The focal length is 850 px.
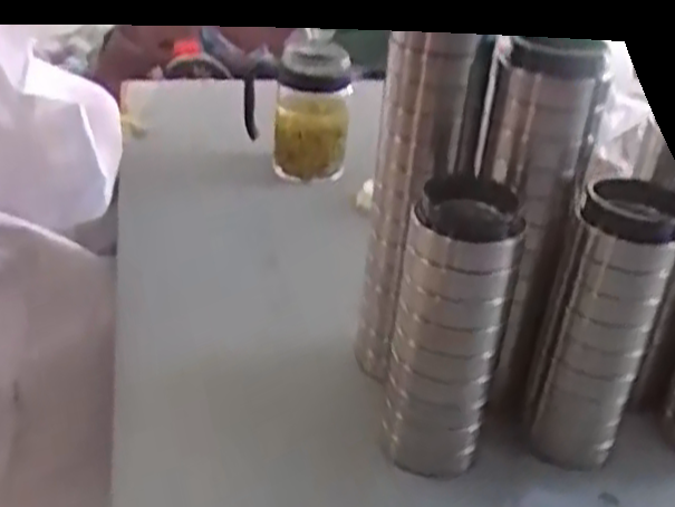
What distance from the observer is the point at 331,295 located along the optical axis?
38.73 inches

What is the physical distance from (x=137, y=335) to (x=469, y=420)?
0.384 metres

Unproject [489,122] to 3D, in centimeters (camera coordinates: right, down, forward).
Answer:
(9.8, -8.4, 54.9)

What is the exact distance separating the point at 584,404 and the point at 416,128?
209 mm

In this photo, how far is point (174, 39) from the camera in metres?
1.246

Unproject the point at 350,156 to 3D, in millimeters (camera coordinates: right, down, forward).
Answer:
(15, -106, 932)

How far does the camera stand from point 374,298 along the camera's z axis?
2.065 ft

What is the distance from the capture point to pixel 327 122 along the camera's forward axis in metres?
0.890

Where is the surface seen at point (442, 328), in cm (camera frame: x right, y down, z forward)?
(6.4, 4.6, 51.7)

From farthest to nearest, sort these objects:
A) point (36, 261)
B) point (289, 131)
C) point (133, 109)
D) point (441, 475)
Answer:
point (133, 109) > point (289, 131) > point (36, 261) > point (441, 475)

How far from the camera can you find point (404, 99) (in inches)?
21.32

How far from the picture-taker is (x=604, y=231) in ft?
1.688

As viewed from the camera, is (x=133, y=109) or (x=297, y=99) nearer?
(x=297, y=99)

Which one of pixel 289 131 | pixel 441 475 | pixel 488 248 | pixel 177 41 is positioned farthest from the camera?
pixel 177 41

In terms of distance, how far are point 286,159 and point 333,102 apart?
0.084m

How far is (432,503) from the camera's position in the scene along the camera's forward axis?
1.835ft

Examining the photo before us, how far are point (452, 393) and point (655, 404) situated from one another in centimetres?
18.0

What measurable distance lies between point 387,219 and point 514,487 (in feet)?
0.647

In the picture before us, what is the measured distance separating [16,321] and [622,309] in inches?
23.03

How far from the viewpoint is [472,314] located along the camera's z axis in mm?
504

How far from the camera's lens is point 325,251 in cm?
95.8

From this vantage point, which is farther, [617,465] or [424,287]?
[617,465]

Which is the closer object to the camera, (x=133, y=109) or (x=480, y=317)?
(x=480, y=317)
